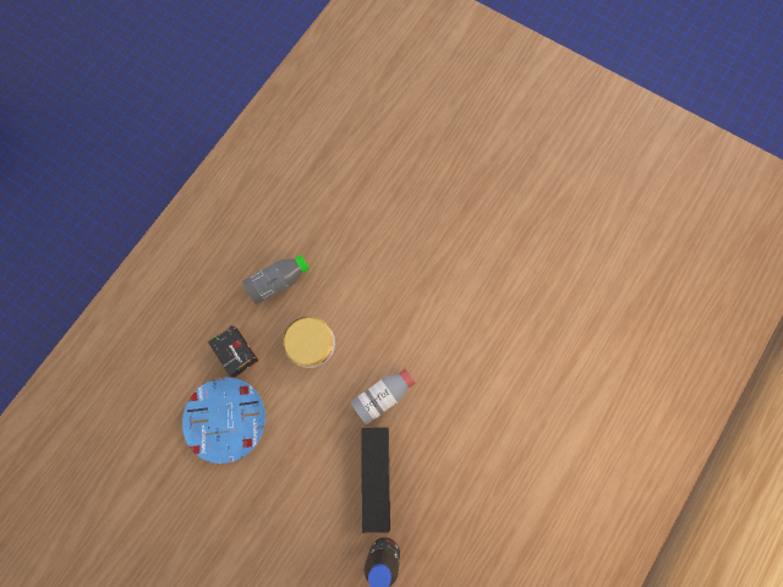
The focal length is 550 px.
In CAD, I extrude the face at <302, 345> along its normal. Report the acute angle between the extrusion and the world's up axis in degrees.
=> 0
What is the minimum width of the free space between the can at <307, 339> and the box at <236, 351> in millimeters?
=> 51
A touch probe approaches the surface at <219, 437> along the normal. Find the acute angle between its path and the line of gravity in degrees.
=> 0
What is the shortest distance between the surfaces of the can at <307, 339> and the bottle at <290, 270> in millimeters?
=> 60
